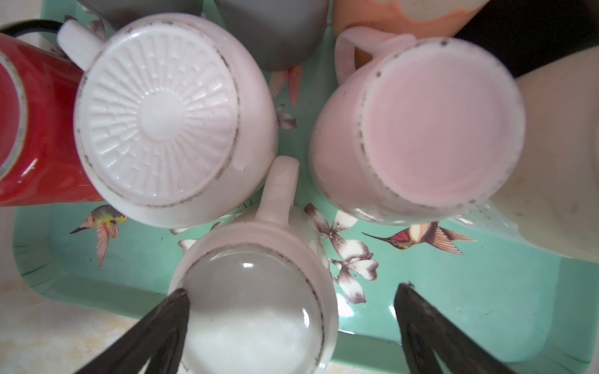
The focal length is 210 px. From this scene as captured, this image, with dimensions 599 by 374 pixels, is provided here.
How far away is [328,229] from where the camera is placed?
0.174m

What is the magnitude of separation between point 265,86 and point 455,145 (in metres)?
0.082

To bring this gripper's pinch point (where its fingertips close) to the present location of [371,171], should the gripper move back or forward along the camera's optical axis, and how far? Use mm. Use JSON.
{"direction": "back", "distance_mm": 25}

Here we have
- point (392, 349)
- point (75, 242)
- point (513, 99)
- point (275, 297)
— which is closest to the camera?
point (513, 99)

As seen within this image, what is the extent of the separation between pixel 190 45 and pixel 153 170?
0.174 ft

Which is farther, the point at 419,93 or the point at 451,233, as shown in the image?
the point at 451,233

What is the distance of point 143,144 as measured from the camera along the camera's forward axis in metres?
0.092

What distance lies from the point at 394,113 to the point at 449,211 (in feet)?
0.115

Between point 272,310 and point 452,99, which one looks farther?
point 272,310

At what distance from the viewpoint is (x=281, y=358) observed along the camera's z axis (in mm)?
92

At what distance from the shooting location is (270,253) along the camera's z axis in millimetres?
90

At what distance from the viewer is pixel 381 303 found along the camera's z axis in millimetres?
171

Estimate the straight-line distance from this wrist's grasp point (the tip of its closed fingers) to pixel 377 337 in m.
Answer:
0.124

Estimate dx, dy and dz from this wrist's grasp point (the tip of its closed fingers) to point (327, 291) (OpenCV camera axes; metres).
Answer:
(0.016, -0.003, -0.001)

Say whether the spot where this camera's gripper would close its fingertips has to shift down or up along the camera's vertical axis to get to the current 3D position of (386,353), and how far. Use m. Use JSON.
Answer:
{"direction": "down", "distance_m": 0.077}

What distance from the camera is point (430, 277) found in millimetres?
168

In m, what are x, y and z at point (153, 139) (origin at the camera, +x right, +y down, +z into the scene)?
(-0.061, -0.017, 0.092)

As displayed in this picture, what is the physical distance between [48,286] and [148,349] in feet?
0.663

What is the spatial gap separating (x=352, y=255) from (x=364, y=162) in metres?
0.122

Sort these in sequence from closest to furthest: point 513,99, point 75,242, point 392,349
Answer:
point 513,99 < point 392,349 < point 75,242

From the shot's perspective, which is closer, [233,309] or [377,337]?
[233,309]

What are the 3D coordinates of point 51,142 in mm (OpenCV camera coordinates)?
(-121, -17, 106)

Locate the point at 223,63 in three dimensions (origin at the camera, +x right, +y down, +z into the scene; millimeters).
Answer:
(-29, -46, 89)

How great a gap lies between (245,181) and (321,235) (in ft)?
0.322

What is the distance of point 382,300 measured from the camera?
171 millimetres

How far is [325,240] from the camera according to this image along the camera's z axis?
0.573ft

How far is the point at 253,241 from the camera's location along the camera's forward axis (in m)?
0.092
